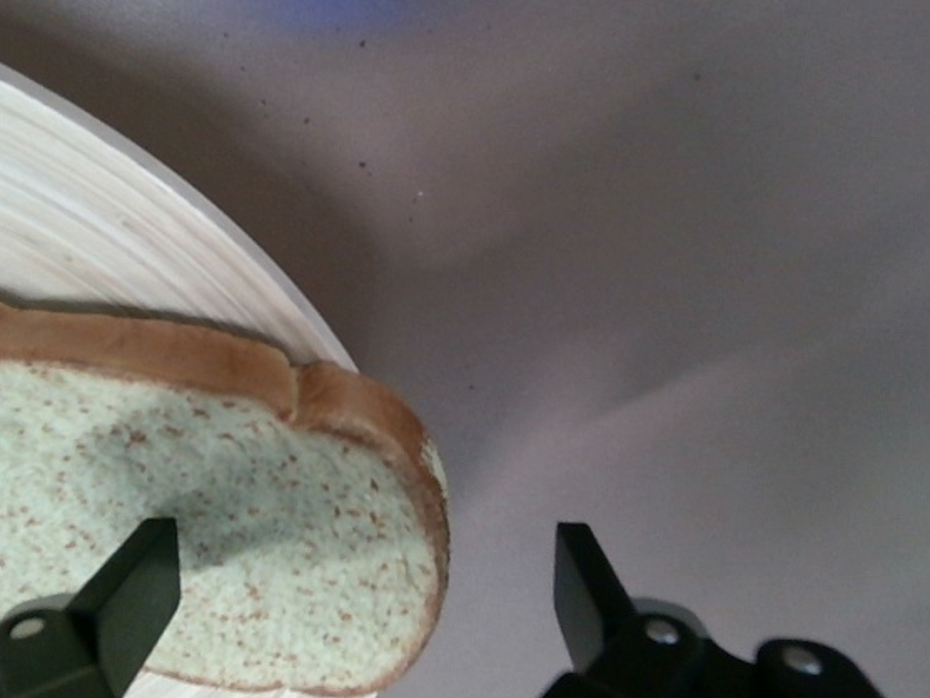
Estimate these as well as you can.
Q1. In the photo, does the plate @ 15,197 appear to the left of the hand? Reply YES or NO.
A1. YES

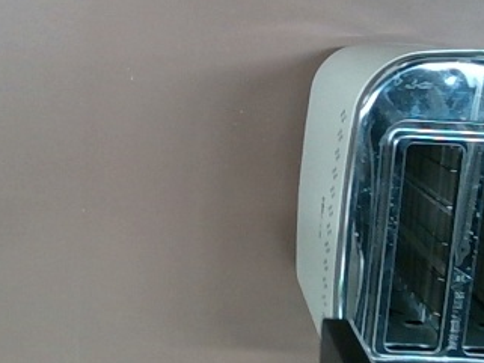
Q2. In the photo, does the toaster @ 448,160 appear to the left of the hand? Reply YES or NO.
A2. NO

